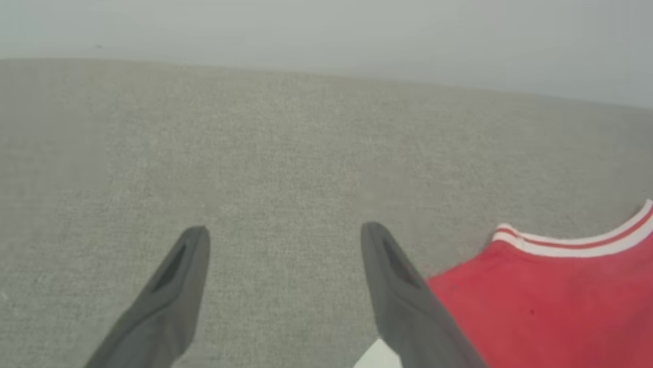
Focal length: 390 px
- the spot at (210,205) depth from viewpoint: 0.240 meters
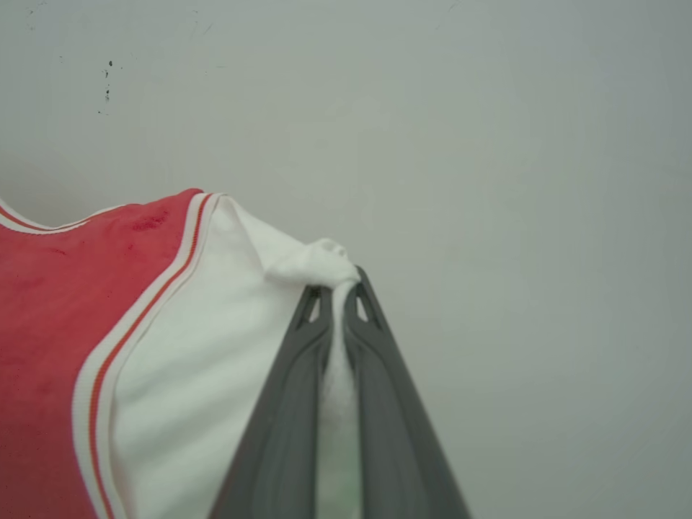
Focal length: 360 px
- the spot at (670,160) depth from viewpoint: 0.293 meters
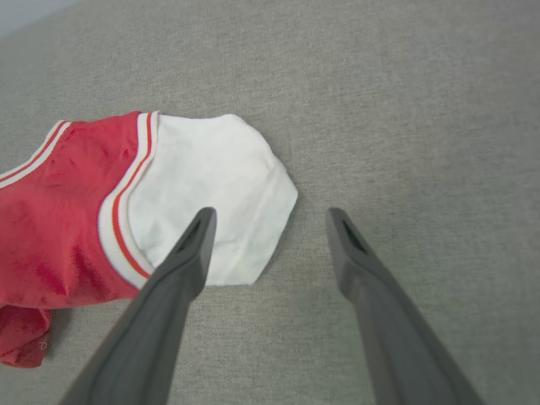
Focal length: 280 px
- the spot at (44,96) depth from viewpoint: 0.253 meters
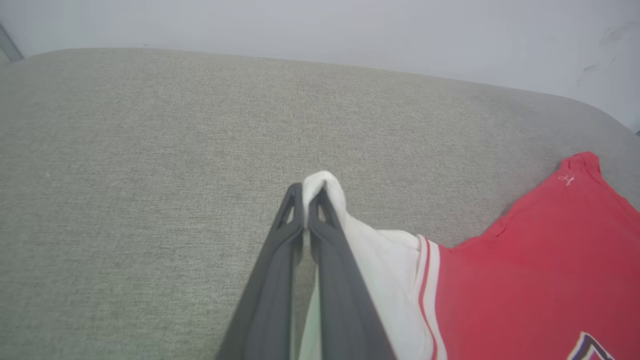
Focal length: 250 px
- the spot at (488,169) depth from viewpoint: 0.262 meters
